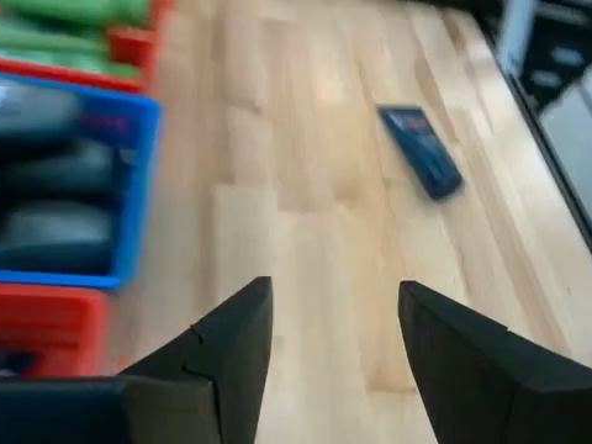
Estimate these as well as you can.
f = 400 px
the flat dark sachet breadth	0.031m
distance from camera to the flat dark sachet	0.320m
